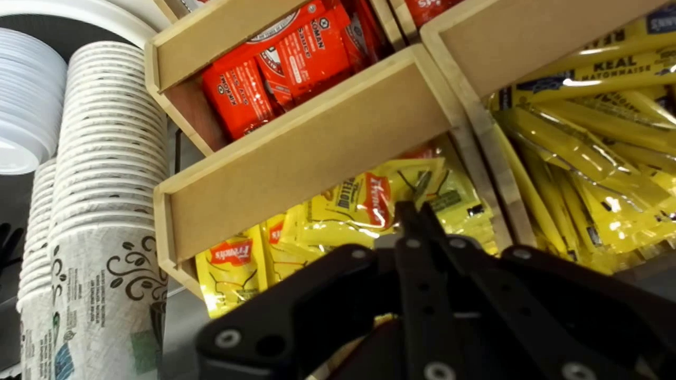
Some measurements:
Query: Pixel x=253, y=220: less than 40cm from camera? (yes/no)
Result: Yes.
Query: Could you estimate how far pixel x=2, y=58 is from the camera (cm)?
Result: 33.6cm or so.
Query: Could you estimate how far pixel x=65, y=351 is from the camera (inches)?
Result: About 9.8in from the camera.
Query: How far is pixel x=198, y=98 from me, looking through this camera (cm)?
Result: Close to 31.1cm.
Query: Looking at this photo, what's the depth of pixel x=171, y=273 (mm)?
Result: Its depth is about 207mm.
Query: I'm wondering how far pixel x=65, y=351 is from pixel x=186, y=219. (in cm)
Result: It's about 13.3cm.
